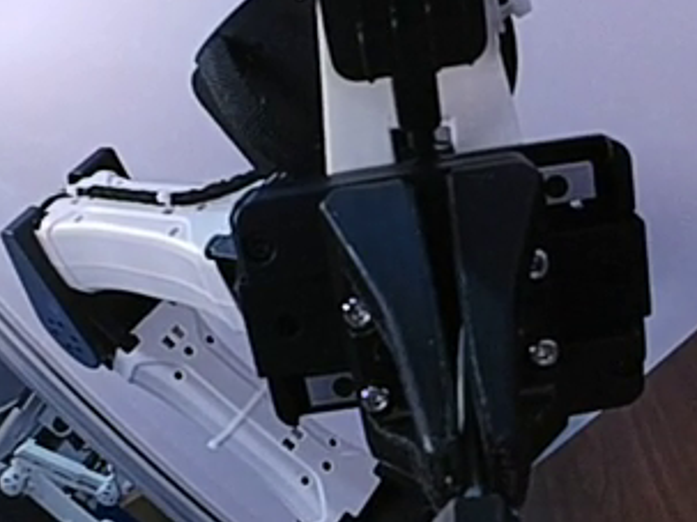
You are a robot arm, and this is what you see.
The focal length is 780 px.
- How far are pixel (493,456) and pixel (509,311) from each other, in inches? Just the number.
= 1
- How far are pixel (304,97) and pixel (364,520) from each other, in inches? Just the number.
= 14
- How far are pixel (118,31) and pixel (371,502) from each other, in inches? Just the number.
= 18
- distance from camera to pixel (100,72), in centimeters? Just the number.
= 68
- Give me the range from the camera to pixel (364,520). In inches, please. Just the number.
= 20
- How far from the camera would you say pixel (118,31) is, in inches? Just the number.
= 26
